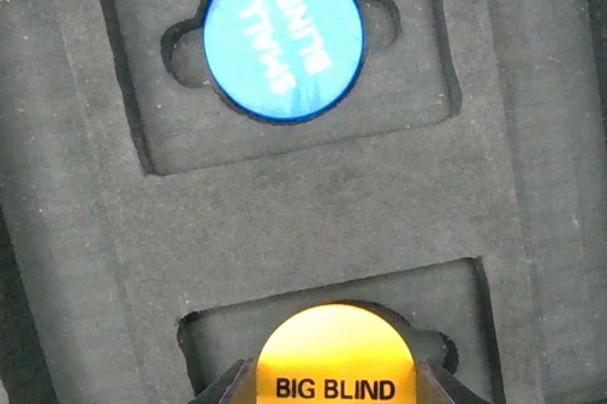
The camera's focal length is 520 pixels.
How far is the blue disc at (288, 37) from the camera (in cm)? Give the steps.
Physical size ≈ 4.9 cm
Edges: (203, 37), (364, 37)
Size in the image = 364 - 203 = 161 px
Distance from the camera = focal length * physical size / size in the image = 520 * 4.9 / 161 = 15.8 cm
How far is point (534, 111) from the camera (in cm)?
17.0
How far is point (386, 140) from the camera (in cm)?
14.7
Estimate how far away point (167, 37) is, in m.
0.155
